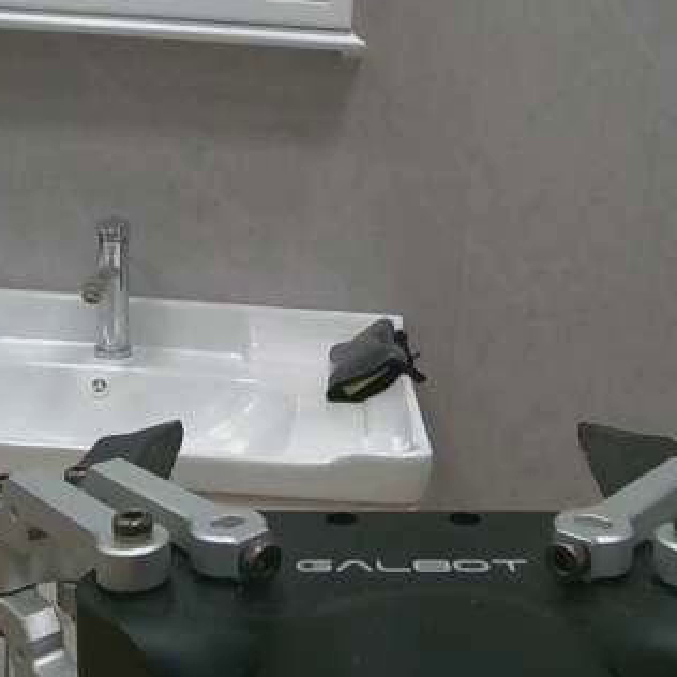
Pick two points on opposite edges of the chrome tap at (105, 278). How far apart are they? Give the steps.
Physical size ≈ 19.1 cm
Edge pixels: (105, 219), (107, 359)
Apparent size = √((107 - 105)² + (359 - 219)²) = 140 px
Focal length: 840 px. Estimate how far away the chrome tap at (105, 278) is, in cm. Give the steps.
Distance = focal length · physical size / apparent size = 840 · 19.1 / 140 = 114.6 cm
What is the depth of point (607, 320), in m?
1.186
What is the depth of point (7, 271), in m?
1.186
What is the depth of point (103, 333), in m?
1.124
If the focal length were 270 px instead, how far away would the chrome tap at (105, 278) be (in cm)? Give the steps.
Distance = focal length · physical size / apparent size = 270 · 19.1 / 140 = 36.8 cm
